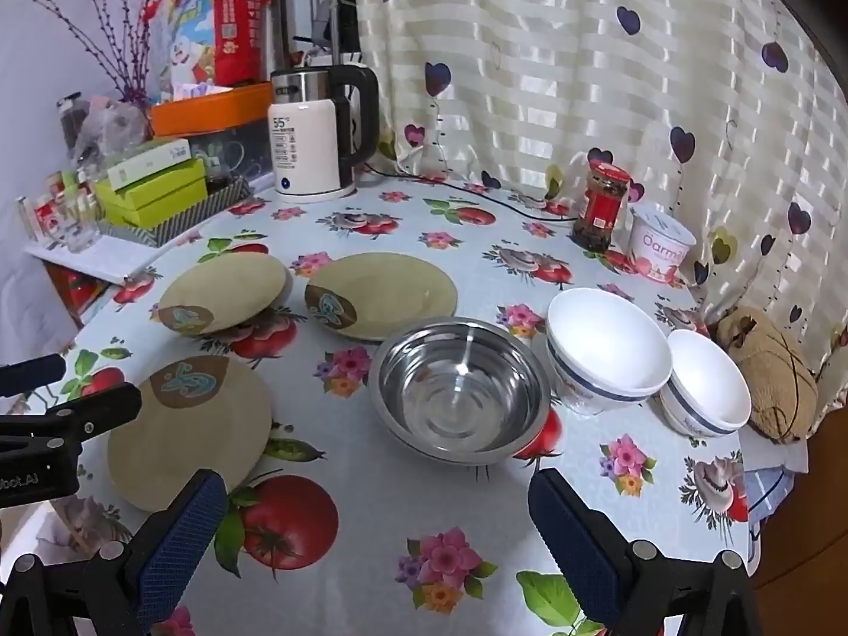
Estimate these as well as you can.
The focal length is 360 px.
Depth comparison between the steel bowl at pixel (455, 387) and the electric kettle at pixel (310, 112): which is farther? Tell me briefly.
The electric kettle, by depth.

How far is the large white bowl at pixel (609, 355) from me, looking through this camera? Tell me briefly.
Around 265mm.

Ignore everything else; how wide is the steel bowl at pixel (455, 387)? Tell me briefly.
About 127mm, judging by the image.

